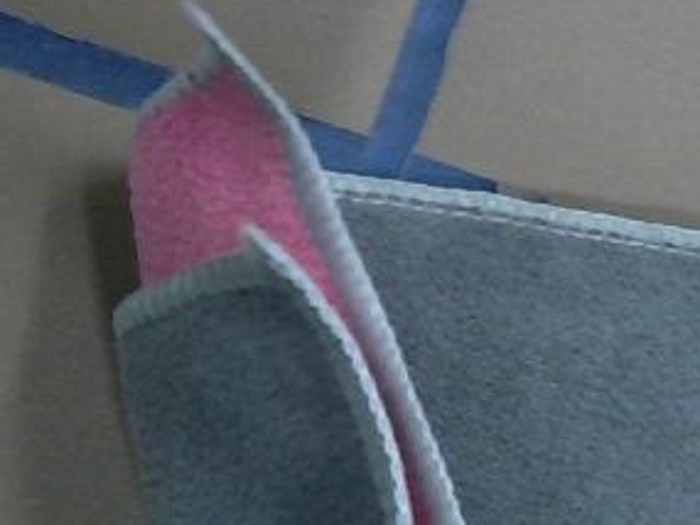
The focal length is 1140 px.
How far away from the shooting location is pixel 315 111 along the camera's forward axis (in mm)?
233

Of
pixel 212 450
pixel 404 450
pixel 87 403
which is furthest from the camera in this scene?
pixel 87 403

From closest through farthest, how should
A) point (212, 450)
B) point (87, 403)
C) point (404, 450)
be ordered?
1. point (404, 450)
2. point (212, 450)
3. point (87, 403)

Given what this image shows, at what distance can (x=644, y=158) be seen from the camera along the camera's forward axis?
245mm

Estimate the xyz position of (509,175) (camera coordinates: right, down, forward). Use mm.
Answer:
(34, -19, 241)

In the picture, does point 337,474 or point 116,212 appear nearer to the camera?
point 337,474

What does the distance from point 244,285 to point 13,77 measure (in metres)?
0.065

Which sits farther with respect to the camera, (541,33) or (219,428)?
(541,33)

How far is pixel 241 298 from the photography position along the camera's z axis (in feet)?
0.667

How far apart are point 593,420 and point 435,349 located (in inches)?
1.49

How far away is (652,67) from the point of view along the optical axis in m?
0.242

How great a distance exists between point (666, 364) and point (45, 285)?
0.129 meters

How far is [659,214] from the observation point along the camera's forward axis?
0.248 meters

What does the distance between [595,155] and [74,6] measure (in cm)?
11.1

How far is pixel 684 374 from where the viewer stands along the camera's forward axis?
0.791 ft

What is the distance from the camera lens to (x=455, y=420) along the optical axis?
235mm

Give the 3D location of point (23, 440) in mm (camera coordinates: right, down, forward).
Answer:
(-66, 36, 234)

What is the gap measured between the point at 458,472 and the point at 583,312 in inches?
1.66

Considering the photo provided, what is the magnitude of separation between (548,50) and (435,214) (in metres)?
0.043

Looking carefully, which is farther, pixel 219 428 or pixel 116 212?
pixel 116 212

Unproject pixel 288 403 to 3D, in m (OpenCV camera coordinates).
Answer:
(-0.011, 0.025, 0.204)

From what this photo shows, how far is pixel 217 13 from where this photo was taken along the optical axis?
22.6 cm

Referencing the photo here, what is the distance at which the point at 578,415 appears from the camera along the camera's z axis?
0.239m
